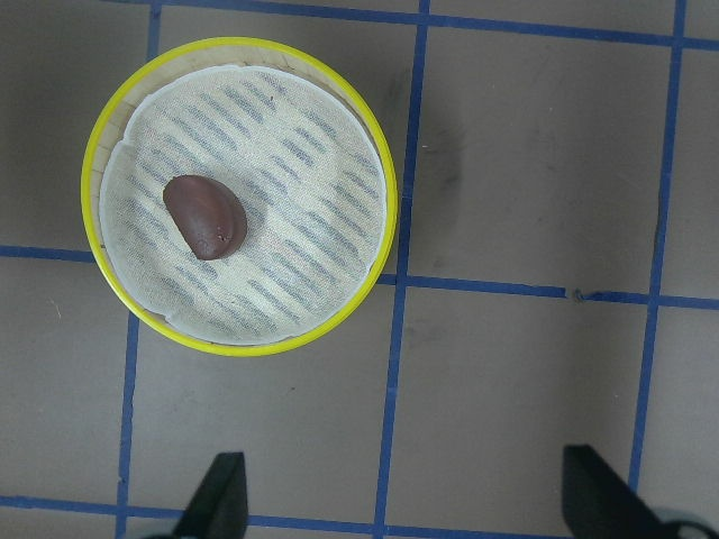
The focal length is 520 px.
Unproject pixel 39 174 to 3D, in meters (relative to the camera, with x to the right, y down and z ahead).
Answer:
(-0.299, -0.084, 0.474)

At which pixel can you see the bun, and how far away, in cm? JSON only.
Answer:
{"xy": [206, 216], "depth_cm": 35.8}

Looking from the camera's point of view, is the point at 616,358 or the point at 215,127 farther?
the point at 616,358

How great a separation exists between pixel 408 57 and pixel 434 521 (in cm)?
43.4

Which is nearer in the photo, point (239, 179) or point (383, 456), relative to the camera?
point (239, 179)

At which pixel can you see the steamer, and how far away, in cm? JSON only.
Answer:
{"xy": [292, 270], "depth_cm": 40.4}

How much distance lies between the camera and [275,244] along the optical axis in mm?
400

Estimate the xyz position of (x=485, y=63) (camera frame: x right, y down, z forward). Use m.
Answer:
(0.109, -0.185, 0.473)

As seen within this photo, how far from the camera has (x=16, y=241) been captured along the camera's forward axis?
0.476 m

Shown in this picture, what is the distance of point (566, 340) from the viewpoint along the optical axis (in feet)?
1.597

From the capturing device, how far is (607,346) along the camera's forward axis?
487 mm

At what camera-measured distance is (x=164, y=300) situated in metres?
0.388

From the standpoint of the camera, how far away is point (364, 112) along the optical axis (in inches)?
13.90

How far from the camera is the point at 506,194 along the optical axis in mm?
479

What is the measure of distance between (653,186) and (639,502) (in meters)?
0.439

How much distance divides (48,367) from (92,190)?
0.685 feet

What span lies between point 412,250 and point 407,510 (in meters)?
0.246

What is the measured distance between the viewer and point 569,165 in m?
0.479

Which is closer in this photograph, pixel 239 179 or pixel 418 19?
pixel 239 179
